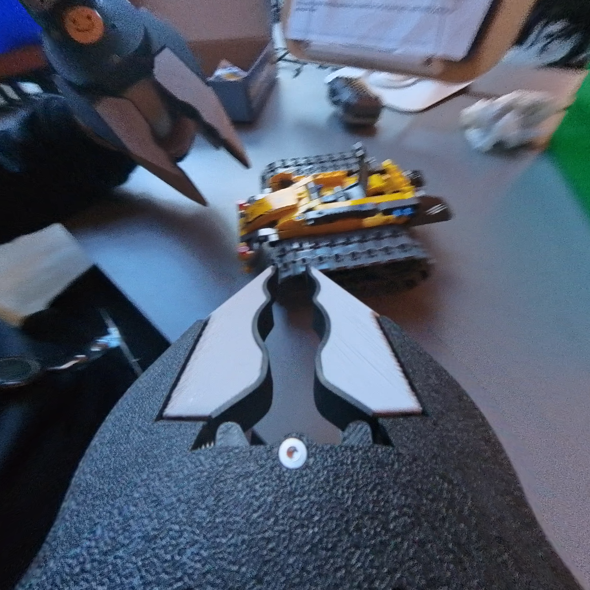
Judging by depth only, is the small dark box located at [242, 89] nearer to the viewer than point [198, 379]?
nope

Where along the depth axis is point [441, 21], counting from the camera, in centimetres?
30.3 cm

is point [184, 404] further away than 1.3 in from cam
yep

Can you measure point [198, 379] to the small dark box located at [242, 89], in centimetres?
45.3 cm

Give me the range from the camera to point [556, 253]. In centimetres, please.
22.4 cm

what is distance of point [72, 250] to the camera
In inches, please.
51.7 in

